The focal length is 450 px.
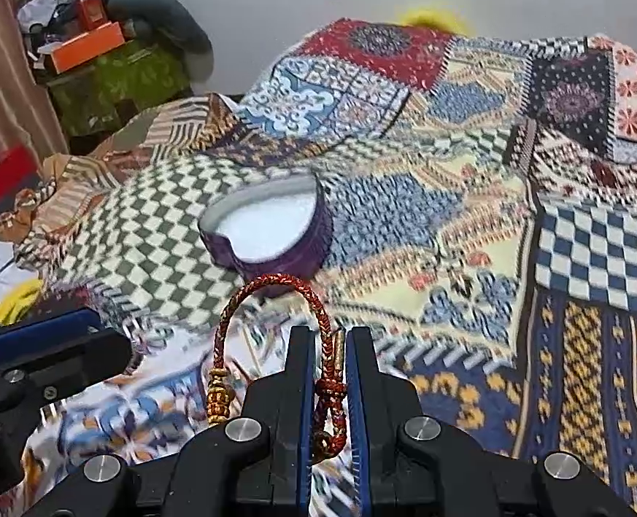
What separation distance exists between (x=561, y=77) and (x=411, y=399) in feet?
2.30

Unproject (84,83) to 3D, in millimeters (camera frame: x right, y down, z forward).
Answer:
(-887, -648, 1447)

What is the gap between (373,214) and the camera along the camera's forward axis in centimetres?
35.2

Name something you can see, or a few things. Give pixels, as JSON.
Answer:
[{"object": "red-gold bracelet", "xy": [263, 325]}]

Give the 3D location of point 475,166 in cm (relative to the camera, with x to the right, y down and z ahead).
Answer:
(13.7, -7.9, 37.1)

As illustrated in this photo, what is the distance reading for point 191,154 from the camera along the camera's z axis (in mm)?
473

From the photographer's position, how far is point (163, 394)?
22.1 cm

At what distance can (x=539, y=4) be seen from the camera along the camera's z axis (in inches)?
43.39

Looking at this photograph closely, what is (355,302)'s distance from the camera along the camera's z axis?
25.3 centimetres

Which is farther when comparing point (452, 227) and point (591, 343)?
point (452, 227)

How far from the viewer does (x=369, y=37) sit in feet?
2.39

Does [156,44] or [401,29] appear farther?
[156,44]

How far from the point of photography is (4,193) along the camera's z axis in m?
1.06

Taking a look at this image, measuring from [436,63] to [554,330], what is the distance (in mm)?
575

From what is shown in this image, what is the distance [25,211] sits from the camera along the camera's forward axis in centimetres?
87.6

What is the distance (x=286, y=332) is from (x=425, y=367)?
7.8 centimetres

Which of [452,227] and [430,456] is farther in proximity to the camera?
[452,227]

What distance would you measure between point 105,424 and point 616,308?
30.6 cm
